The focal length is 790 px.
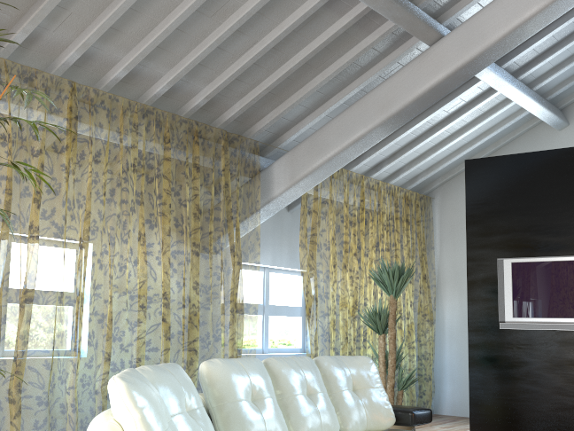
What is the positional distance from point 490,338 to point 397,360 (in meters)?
1.18

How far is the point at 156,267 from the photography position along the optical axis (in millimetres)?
10487

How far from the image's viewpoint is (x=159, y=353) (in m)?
10.2

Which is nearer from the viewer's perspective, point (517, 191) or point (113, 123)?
point (517, 191)

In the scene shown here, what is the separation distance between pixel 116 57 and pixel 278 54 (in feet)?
4.34

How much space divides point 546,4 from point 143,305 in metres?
9.66

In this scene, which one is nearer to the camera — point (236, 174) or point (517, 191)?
point (517, 191)

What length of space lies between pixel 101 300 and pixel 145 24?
17.9 feet

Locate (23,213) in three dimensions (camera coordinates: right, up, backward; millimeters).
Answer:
(-3287, 27, -9643)

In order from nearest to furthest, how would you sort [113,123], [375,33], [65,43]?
[65,43]
[375,33]
[113,123]

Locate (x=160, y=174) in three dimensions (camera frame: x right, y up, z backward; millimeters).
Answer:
(-1710, 557, -10551)

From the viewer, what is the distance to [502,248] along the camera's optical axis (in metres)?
7.39

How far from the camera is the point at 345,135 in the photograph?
6636 mm

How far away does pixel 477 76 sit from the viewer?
705cm

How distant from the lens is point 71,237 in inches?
379

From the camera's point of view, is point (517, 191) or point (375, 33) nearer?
point (375, 33)

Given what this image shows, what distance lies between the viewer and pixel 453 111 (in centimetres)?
810

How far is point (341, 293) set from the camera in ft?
59.8

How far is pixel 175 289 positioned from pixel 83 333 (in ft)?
5.06

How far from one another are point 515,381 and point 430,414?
2875 millimetres

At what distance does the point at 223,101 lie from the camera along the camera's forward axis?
6.41 metres

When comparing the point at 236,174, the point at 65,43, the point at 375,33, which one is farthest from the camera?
the point at 236,174

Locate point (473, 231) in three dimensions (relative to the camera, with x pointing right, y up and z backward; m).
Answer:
(1.77, -0.15, -7.57)
